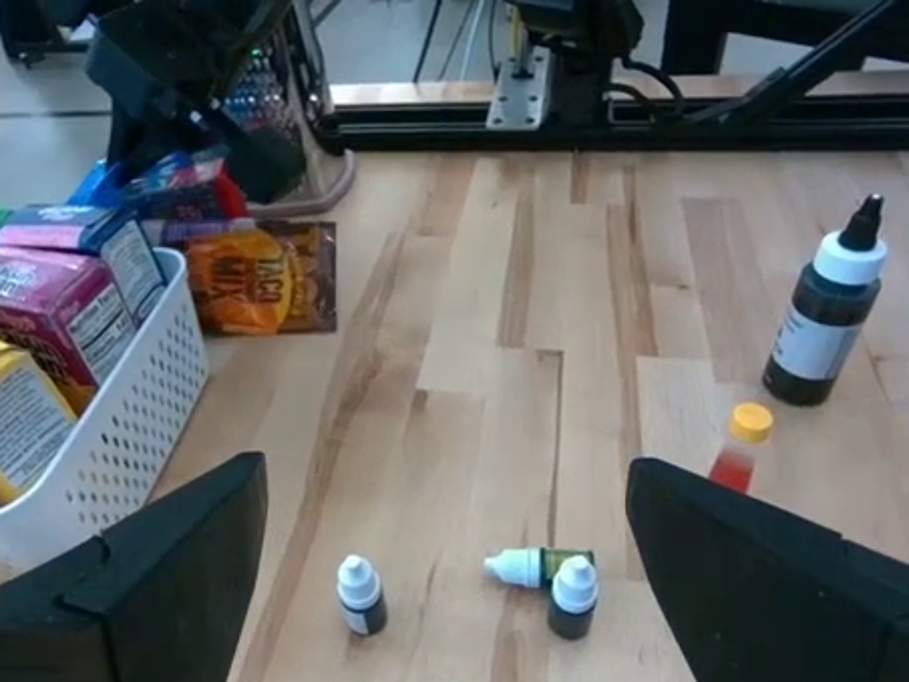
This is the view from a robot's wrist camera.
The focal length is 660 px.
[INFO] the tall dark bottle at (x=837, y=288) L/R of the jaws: right
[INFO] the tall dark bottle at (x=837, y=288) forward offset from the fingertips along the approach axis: 8 inches
